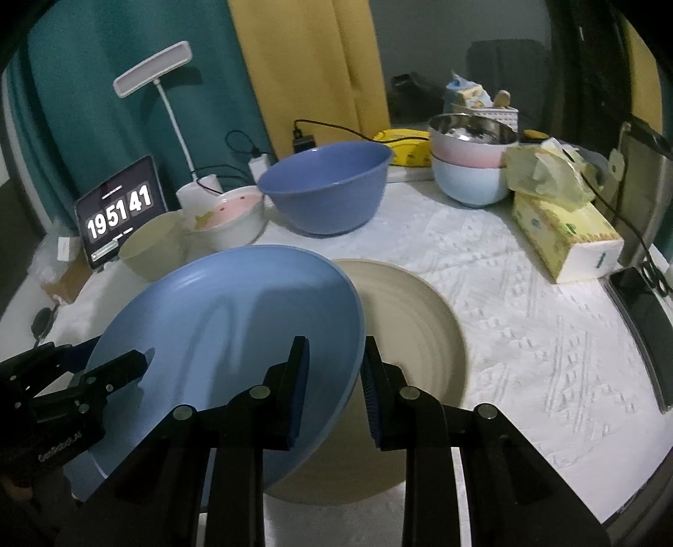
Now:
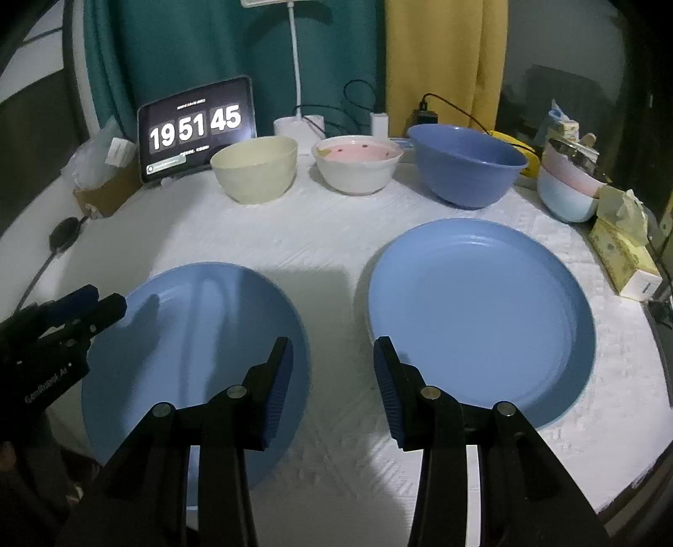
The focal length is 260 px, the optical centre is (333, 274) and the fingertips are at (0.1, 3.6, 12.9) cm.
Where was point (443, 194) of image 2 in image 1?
[309, 229]
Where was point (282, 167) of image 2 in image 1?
[164, 246]
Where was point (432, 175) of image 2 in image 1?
[289, 214]
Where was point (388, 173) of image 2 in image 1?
[254, 222]
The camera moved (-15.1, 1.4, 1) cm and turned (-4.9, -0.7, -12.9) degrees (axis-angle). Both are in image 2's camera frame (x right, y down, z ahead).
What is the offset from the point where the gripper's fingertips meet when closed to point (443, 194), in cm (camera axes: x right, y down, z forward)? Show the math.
Same point in image 1: (309, 229)
Lens distortion: too large to triangulate
Depth by eye ~ 29.2 cm
Right of the camera ~ 13.8 cm
Down from the camera ~ -10.0 cm
Offset = (right, down, depth) - fingertips = (13.8, -10.0, 29.2) - (0.1, 3.6, 12.9) = (13.7, -13.6, 16.3) cm
Between the fingers? no
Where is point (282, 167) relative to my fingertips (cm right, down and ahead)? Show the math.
Same point in image 1: (164, 246)
Lens distortion: too large to triangulate
Depth by eye ~ 28.9 cm
Right of the camera ~ -6.2 cm
Down from the camera ~ -12.8 cm
Offset = (right, down, depth) - fingertips = (-6.2, -12.8, 28.9) - (0.1, 3.6, 12.9) = (-6.3, -16.4, 16.0) cm
Between the fingers? no
